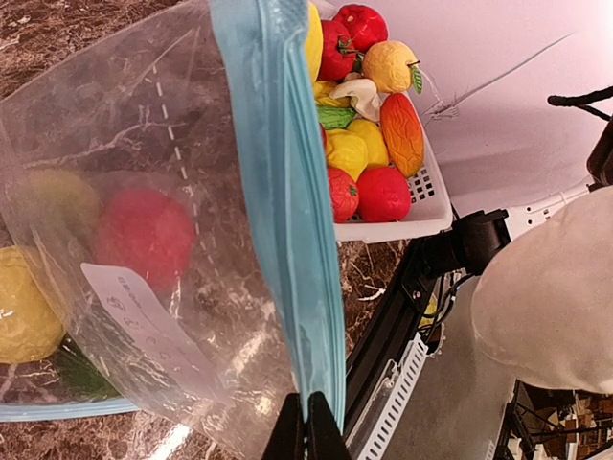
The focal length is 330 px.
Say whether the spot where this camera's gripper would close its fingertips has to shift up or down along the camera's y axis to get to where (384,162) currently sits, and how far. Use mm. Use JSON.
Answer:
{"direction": "up", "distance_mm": 143}

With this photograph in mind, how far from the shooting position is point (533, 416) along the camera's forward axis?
2.57 metres

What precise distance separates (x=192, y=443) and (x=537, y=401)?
4.11 meters

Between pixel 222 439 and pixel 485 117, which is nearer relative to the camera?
pixel 222 439

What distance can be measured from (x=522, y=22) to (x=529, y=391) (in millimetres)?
3793

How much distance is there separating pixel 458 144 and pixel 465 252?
0.27 meters

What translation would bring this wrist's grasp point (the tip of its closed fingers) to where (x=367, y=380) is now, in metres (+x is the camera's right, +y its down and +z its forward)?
(0.079, 0.123, 0.264)

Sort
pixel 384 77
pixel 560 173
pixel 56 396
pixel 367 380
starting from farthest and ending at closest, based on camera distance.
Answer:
1. pixel 560 173
2. pixel 384 77
3. pixel 367 380
4. pixel 56 396

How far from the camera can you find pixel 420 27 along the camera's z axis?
493 millimetres

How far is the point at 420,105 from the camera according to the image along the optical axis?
58.4cm

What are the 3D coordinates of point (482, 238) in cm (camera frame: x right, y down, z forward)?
(24.9, 0.9, 39.7)

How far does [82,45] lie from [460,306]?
0.69m

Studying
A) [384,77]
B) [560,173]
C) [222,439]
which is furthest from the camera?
[560,173]

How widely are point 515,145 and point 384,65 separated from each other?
1.116 feet

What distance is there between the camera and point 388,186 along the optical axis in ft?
1.25

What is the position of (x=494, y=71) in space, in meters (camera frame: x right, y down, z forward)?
(0.351, -0.285, 0.467)

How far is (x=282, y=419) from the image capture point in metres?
0.07

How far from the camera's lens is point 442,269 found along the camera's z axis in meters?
0.47

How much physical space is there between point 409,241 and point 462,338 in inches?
8.49

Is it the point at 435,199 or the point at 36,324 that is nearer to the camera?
the point at 36,324

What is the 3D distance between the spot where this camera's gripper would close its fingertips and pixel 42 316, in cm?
14.9

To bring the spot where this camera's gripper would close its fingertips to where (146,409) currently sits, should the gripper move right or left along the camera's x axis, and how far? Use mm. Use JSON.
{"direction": "left", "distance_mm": 117}

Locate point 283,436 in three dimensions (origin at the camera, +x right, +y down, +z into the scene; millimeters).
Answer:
(-3, 48, 67)

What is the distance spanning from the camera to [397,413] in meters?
0.37

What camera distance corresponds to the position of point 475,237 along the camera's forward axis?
0.40m

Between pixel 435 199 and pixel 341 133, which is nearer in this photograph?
pixel 341 133

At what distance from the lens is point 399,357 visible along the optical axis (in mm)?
404
